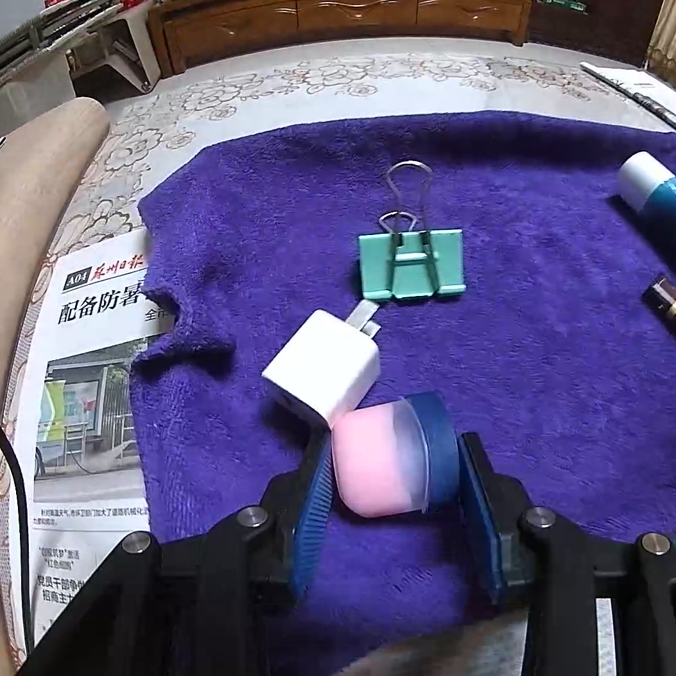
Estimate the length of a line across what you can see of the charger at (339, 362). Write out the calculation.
Real span ≈ 2.9 cm
Edges: (299, 329), (370, 388)
Span in the image = √((370 − 299)² + (388 − 329)²) = 92 px
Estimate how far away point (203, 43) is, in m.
1.25
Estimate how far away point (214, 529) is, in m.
0.07
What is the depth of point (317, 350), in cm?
11.7
